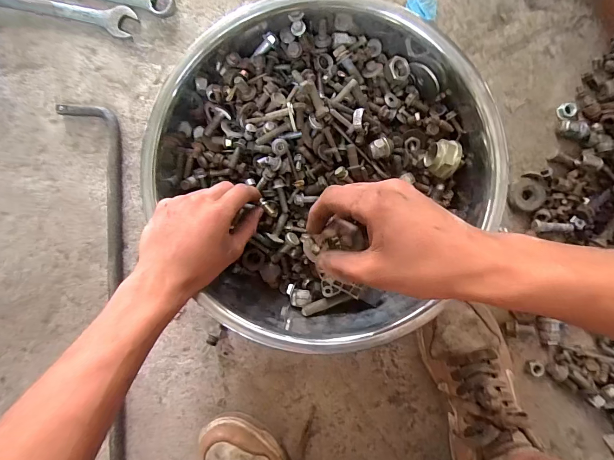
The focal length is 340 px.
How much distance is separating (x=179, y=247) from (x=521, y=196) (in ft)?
1.382

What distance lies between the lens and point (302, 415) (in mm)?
469

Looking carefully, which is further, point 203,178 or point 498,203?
point 203,178

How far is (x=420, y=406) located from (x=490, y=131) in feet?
1.203

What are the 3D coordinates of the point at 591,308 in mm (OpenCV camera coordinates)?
(158, 43, 195)

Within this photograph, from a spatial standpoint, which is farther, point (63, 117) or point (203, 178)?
point (63, 117)

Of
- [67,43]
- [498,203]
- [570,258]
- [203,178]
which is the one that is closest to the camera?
[570,258]

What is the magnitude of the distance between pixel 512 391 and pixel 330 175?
0.324 m

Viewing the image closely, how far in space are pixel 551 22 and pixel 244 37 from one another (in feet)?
1.368

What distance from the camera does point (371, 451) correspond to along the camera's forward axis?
472 mm

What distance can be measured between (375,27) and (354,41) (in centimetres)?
3.2

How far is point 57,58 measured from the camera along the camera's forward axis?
42.5 cm

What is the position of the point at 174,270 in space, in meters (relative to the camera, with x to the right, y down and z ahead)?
(-0.114, 0.033, 0.287)

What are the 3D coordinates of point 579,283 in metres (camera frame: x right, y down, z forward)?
(0.153, 0.029, 0.195)

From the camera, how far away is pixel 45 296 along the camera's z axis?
0.445m

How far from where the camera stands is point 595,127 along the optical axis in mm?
443

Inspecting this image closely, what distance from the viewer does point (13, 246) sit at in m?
0.432

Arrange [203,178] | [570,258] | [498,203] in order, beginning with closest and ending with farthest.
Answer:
1. [570,258]
2. [498,203]
3. [203,178]

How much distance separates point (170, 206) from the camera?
11.94 inches

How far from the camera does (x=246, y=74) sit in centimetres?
34.4

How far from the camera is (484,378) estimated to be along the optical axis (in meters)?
0.387

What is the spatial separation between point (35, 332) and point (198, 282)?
0.303 m

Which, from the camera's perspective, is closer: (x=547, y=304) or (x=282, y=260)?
(x=547, y=304)
